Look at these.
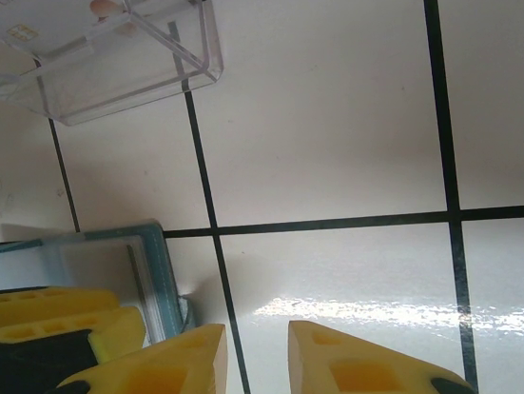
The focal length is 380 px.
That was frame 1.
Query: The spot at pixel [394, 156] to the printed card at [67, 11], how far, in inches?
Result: 5.6
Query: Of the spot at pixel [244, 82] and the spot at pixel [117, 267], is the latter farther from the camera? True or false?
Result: true
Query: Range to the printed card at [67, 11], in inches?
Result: 5.9
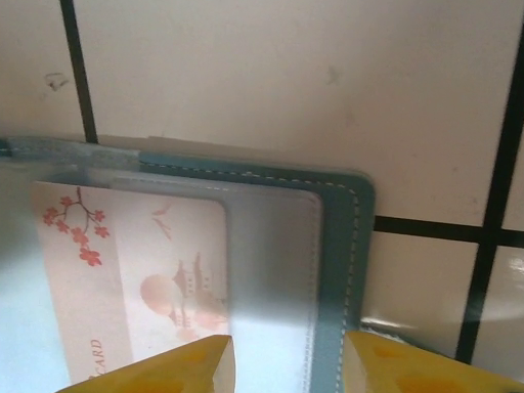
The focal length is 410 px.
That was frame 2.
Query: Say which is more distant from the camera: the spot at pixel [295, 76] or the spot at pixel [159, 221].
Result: spot at pixel [159, 221]
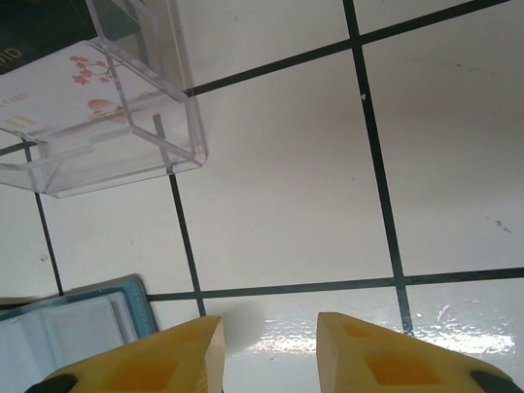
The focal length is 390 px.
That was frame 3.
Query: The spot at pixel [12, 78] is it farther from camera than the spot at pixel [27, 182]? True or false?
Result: false
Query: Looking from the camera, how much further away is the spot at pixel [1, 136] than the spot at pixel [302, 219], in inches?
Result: 2.5
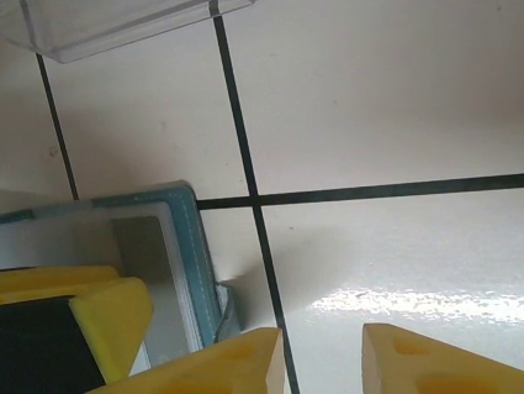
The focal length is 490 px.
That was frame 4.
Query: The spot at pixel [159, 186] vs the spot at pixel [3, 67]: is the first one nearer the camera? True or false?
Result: true
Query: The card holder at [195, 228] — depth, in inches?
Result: 7.5
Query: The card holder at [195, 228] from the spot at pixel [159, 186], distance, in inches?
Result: 1.0
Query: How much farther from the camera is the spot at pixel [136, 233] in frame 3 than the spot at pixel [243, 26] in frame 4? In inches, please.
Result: 1.9
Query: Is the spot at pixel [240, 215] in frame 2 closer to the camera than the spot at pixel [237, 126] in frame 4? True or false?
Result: true
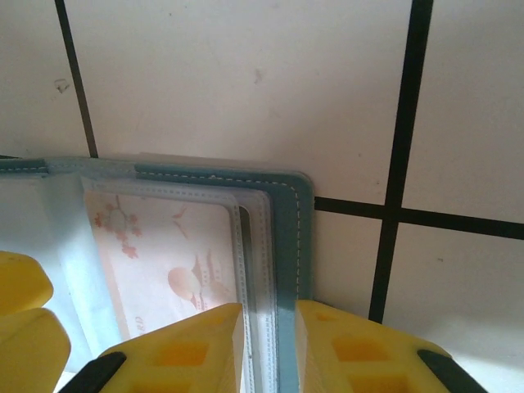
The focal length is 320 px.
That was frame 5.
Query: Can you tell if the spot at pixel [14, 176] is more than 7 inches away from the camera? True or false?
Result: false
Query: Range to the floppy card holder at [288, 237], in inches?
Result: 3.6
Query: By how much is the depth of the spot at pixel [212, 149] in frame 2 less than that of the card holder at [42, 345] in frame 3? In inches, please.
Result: 5.2
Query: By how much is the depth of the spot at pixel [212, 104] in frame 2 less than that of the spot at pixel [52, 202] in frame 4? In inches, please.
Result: 5.8
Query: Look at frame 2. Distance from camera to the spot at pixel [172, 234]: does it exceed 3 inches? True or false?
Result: true
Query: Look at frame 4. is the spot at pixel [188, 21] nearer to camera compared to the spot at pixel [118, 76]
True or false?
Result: true
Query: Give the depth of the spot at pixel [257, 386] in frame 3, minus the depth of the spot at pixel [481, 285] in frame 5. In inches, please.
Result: 4.6
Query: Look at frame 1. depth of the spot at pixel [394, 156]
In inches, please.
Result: 5.3
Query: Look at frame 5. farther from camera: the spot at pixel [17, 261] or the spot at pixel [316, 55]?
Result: spot at pixel [17, 261]
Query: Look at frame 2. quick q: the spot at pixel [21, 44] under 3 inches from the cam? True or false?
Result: false
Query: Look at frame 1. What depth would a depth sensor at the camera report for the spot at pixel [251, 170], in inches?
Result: 6.3
